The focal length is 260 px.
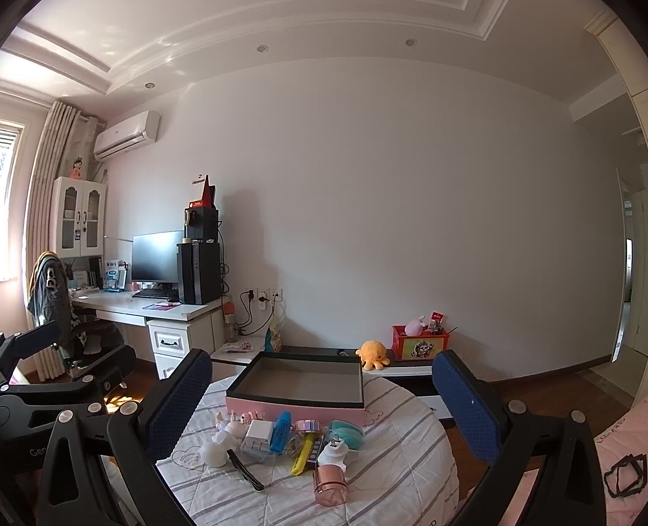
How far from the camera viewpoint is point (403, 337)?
1426 mm

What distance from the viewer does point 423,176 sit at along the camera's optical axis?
160.3 centimetres

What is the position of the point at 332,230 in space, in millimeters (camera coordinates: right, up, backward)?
(51, 208, -1662)

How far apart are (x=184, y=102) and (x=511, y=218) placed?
2792 millimetres

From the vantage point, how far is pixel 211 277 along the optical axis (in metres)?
1.522

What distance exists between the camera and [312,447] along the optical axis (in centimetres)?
35.8

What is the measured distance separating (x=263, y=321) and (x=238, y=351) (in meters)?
0.301

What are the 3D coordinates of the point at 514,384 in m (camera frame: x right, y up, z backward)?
(1.539, -0.947, -1.532)

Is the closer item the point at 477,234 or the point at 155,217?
the point at 477,234

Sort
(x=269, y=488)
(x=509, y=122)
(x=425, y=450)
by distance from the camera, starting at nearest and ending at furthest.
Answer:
1. (x=269, y=488)
2. (x=425, y=450)
3. (x=509, y=122)

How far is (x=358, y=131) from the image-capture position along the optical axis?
64.35 inches

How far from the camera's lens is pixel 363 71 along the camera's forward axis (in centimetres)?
161.0

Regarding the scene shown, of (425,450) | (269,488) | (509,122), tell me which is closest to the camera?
(269,488)

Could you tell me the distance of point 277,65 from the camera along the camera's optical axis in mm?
1666

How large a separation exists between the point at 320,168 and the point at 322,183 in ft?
0.351

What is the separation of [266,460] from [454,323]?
1601 millimetres

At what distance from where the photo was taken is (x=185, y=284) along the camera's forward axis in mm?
1392

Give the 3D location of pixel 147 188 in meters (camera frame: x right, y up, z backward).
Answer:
(-1.477, 0.652, -1.795)

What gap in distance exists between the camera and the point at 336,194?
1656 millimetres

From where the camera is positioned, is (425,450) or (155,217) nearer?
(425,450)

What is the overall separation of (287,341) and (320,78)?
1.938 metres

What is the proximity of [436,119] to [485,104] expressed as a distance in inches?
20.68

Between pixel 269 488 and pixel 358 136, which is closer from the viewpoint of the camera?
pixel 269 488
